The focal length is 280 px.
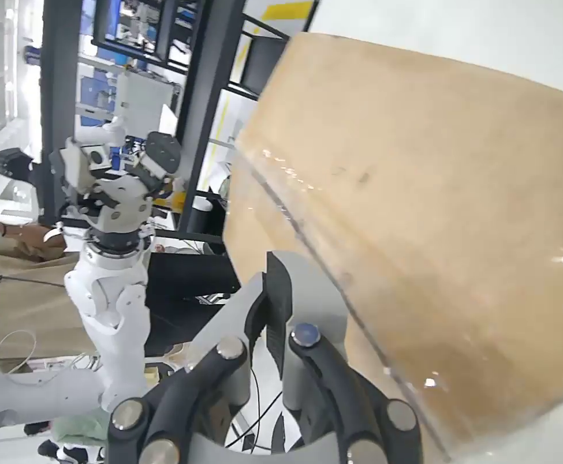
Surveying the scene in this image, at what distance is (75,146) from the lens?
261mm

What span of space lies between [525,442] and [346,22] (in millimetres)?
577

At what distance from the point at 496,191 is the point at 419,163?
0.132 feet

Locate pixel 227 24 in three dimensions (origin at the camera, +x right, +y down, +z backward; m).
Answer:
(-0.113, -0.427, -0.592)

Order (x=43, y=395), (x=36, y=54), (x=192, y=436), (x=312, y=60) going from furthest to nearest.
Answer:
(x=36, y=54) > (x=43, y=395) > (x=312, y=60) > (x=192, y=436)

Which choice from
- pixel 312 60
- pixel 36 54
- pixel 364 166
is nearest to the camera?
pixel 364 166

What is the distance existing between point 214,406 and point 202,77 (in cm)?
83.2

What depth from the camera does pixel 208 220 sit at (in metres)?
1.45

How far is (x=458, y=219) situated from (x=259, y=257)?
0.19 meters

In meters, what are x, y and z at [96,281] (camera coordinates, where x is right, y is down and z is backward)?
(-0.261, 0.072, -0.378)

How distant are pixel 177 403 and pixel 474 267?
0.11 m

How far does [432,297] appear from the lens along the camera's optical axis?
11.5cm

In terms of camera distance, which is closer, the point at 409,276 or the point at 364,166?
the point at 409,276

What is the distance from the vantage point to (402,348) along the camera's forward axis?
0.382 ft

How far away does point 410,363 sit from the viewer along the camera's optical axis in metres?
0.11

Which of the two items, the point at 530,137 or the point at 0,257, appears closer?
the point at 530,137

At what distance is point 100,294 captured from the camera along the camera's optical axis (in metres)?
0.39

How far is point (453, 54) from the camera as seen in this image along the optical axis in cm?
30.5

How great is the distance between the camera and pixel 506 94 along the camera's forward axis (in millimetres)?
113

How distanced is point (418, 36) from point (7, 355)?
98.5cm

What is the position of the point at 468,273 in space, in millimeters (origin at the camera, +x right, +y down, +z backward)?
(73, 17, -107)

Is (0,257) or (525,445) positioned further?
(0,257)

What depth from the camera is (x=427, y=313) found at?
114 millimetres
